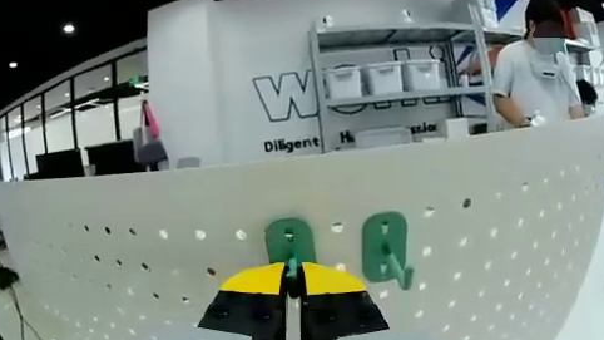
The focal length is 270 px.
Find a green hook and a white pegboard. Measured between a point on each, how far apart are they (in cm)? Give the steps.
Green hook: pixel (290, 244), depth ≈ 13.0 cm
White pegboard: pixel (138, 257), depth ≈ 14.4 cm
Offset in the image plane ≈ 10.6 cm
Depth offset = 14.4 - 13.0 = 1.4 cm
Distance = sqrt(offset in the image plane^2 + depth offset^2) = sqrt(10.6^2 + 1.4^2) = 10.7 cm
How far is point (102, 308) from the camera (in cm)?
15.5
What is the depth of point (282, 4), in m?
2.485
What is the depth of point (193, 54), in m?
2.303
